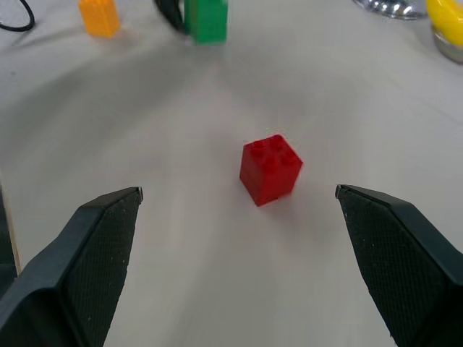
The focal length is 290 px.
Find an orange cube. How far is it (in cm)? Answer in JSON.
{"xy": [100, 17], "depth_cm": 32.8}
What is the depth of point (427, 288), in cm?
5.9
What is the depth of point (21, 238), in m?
0.192
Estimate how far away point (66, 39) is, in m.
0.344
